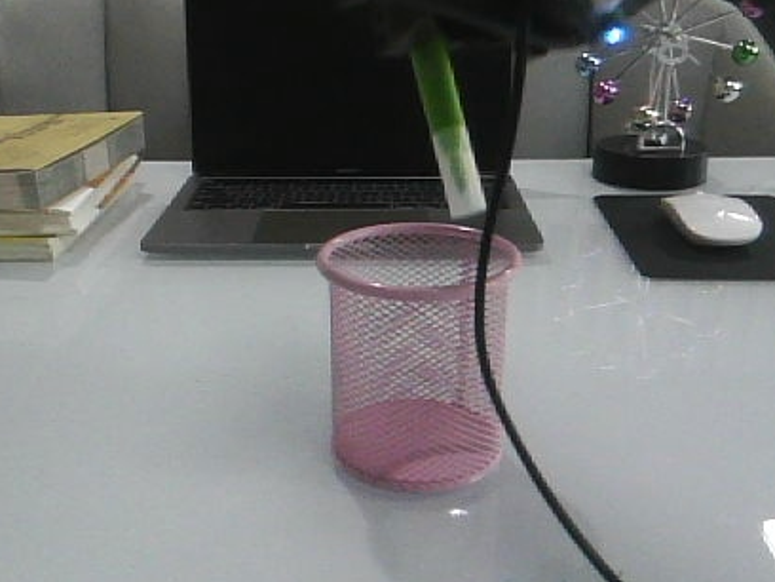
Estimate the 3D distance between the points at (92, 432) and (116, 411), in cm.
2.2
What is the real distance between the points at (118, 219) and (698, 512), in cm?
55.9
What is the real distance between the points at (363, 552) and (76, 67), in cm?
103.8
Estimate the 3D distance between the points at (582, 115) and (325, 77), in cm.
40.2
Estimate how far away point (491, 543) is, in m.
0.383
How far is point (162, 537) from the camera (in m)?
0.387
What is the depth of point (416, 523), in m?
0.396
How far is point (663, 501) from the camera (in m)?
0.409
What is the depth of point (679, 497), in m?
0.410
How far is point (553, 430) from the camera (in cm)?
46.4
